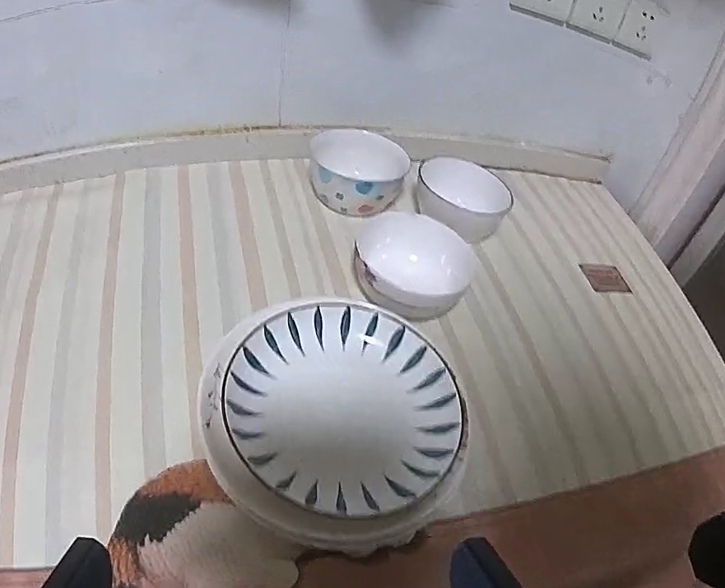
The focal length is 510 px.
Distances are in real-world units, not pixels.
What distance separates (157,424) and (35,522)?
12.4cm

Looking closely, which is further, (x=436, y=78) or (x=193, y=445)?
(x=436, y=78)

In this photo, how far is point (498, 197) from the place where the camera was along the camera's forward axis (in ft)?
1.88

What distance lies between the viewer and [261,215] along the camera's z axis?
545mm

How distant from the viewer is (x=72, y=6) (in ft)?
1.32

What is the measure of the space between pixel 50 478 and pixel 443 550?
0.31m

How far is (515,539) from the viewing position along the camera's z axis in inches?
13.99

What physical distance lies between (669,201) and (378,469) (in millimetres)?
656

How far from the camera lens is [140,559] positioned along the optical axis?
284 millimetres

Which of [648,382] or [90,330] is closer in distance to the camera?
[90,330]

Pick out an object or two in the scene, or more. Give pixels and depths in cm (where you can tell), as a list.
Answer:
- plain white bowl (413,260): 52.8 cm
- dark-rimmed white bowl (466,195)
- cat-shaped mat (185,537): 30.2 cm

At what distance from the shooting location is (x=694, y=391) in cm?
51.5

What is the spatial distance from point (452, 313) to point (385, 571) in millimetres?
260

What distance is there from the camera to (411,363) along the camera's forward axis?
406 millimetres

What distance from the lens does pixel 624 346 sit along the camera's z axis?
0.53 meters

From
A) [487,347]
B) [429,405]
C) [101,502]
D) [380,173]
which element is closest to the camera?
[101,502]

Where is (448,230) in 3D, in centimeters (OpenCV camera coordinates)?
(8.5, -6.4, 49.9)

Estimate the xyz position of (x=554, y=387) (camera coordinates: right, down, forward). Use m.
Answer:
(0.190, 0.083, 0.466)
